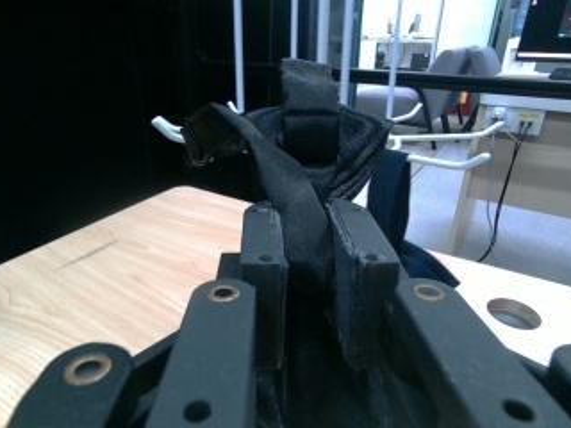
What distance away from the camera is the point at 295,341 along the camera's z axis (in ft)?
0.29

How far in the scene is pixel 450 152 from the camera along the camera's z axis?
10.011 feet

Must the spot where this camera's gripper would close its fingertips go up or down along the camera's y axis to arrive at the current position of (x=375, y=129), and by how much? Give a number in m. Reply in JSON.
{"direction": "up", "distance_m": 0.035}

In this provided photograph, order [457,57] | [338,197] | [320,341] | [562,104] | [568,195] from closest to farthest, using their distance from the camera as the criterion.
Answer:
1. [320,341]
2. [338,197]
3. [562,104]
4. [568,195]
5. [457,57]

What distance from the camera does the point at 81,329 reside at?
372mm

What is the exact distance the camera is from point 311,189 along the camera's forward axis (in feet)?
0.35

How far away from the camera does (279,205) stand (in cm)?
10.2

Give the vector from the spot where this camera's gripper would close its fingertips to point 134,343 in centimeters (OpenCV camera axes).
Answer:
(-14.6, 11.5, 24.4)

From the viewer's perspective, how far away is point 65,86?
1.13 m

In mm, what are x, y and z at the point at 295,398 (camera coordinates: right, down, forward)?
(2, 41, 85)

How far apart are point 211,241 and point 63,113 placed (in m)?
0.91

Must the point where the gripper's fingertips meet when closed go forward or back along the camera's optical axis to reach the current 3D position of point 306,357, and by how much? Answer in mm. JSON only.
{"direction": "back", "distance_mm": 24}

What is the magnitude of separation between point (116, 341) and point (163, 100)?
125.0 centimetres

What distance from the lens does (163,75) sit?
1.42m

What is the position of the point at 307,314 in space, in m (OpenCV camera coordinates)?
(0.005, 0.024, 0.092)

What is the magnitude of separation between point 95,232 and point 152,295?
189 millimetres

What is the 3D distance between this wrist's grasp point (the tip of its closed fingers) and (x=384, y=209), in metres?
0.10

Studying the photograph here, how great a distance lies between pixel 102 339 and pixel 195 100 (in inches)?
49.59

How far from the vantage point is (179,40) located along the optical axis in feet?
4.56

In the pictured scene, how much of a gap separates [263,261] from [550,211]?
155.8cm

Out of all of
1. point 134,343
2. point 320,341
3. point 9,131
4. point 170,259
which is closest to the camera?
point 320,341

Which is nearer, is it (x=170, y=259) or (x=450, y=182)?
(x=170, y=259)

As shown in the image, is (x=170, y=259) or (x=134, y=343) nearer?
(x=134, y=343)

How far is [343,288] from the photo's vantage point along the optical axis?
0.08m

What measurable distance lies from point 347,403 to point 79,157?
4.391 ft

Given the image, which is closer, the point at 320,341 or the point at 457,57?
the point at 320,341

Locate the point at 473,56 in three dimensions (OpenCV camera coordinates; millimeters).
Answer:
(1433, -1205, 2989)
